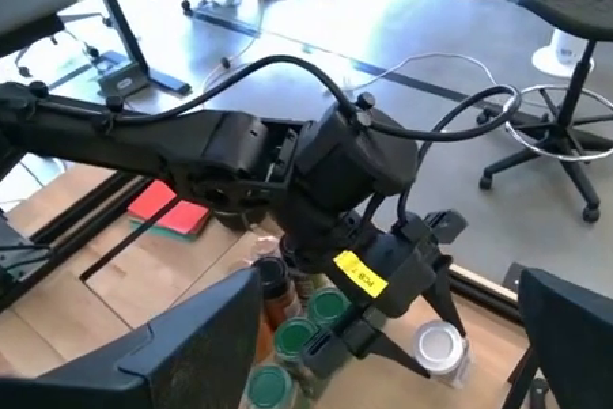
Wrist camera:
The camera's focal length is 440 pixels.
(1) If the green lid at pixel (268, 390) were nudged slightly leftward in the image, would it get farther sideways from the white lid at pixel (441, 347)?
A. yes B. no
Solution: A. yes
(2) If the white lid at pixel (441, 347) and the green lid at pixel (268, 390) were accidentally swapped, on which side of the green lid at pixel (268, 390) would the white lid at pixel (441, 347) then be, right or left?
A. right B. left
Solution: B. left
